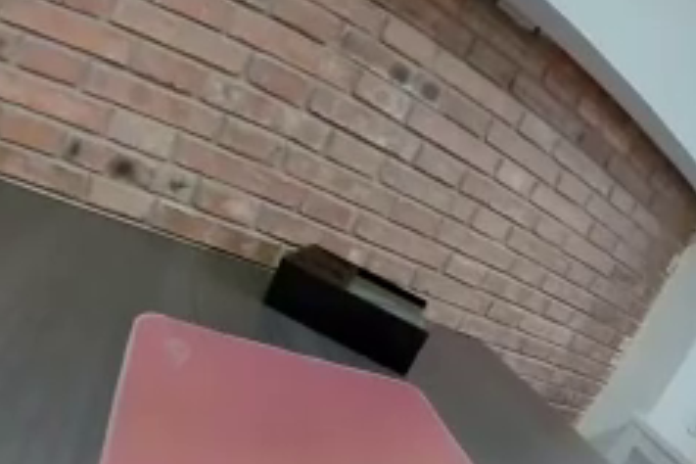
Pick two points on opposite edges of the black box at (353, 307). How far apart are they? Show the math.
Actual size ≈ 25.0 cm
Edge pixels: (276, 268), (425, 343)
Size in the image = √((425 - 276)² + (343 - 268)²) = 167 px
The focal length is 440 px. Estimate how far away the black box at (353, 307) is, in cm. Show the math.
Distance = focal length × actual size / size in the image = 440 × 25.0 / 167 = 65.9 cm
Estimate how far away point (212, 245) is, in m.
0.787
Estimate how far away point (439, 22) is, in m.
0.741
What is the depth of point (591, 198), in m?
1.019
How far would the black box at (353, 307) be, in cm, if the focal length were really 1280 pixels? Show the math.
Distance = focal length × actual size / size in the image = 1280 × 25.0 / 167 = 191.6 cm
